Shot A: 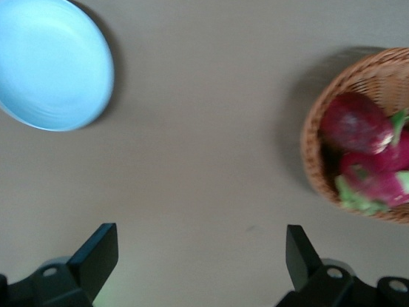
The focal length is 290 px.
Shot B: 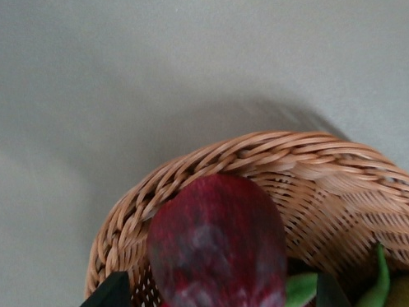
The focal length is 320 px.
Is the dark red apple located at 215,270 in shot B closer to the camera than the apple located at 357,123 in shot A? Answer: Yes.
